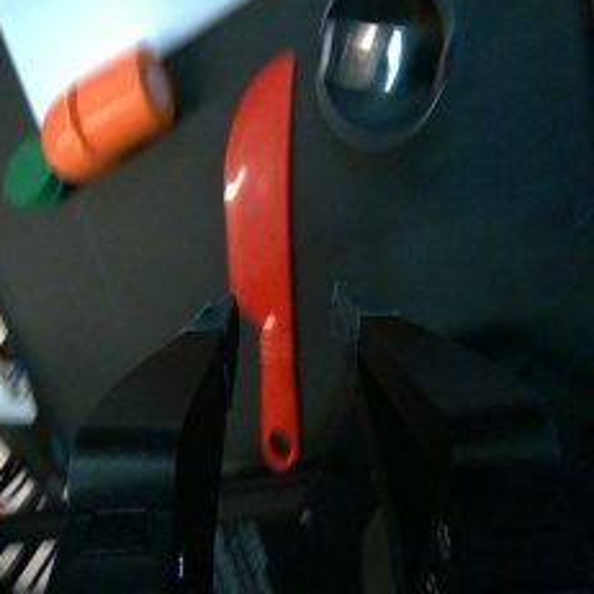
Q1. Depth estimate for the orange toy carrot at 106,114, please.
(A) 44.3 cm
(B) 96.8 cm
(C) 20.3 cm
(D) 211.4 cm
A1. (C)

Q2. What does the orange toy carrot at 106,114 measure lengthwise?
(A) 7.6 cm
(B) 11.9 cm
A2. (A)

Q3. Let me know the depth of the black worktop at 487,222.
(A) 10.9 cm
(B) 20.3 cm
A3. (B)

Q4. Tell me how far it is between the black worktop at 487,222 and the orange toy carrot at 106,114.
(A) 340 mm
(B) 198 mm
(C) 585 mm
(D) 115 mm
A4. (B)

